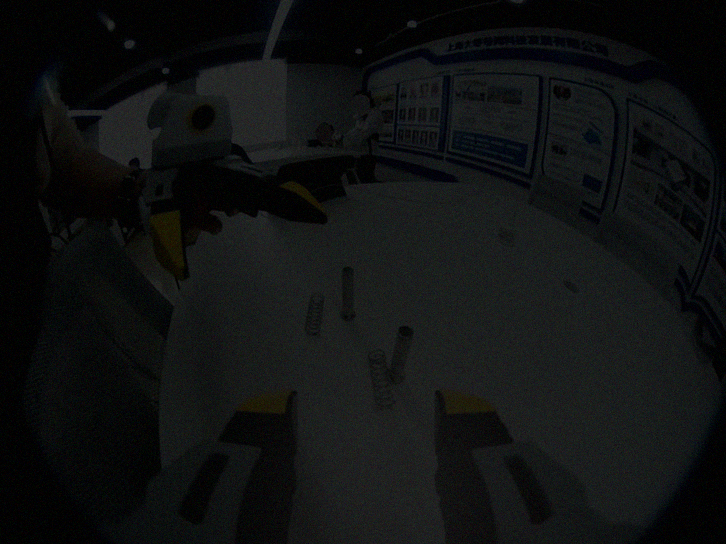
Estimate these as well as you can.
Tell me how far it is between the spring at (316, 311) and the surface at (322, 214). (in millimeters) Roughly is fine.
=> about 121 millimetres
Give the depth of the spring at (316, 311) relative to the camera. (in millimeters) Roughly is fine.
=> about 253 millimetres
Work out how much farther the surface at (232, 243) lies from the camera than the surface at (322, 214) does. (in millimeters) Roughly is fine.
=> about 220 millimetres
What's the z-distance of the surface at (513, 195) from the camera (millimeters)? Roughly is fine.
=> about 1906 millimetres
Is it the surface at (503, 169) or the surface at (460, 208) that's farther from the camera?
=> the surface at (503, 169)
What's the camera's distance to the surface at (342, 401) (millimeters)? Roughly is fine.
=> about 170 millimetres
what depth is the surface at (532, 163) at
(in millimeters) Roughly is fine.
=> about 1579 millimetres
